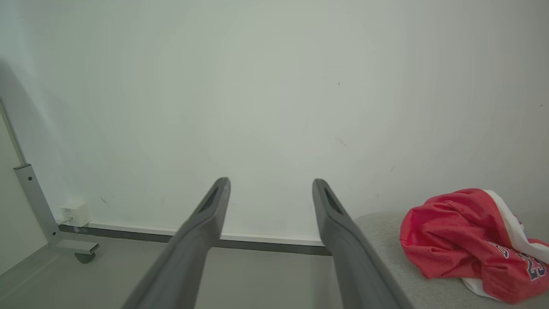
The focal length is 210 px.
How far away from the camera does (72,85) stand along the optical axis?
66.0cm

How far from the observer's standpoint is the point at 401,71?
529 millimetres

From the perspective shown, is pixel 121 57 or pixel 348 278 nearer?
pixel 348 278

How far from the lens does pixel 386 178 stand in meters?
0.640

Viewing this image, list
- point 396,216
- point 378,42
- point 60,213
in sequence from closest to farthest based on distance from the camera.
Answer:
point 396,216 → point 378,42 → point 60,213

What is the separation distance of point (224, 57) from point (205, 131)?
0.224m

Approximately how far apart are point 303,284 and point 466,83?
73.1cm

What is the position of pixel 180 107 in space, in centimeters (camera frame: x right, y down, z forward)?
(-28.7, -20.0, 64.2)

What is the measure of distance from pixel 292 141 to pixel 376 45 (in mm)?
328

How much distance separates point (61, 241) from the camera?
2.442ft

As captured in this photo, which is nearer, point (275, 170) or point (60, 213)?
point (275, 170)

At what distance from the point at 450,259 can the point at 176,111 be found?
28.44 inches

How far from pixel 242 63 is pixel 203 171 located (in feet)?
1.199

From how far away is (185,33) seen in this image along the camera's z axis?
565 millimetres

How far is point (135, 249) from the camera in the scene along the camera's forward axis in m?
0.819

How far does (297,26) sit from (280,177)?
0.425 metres

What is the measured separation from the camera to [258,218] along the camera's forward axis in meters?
0.757

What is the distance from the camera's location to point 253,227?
0.774 metres

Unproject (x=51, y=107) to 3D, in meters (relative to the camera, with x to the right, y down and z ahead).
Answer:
(-0.783, -0.227, 0.699)

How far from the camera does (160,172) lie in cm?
73.8

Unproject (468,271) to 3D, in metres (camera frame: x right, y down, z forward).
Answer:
(0.240, 0.123, 0.244)

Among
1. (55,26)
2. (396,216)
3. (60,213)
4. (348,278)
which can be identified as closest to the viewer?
(348,278)

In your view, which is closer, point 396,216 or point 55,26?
point 396,216
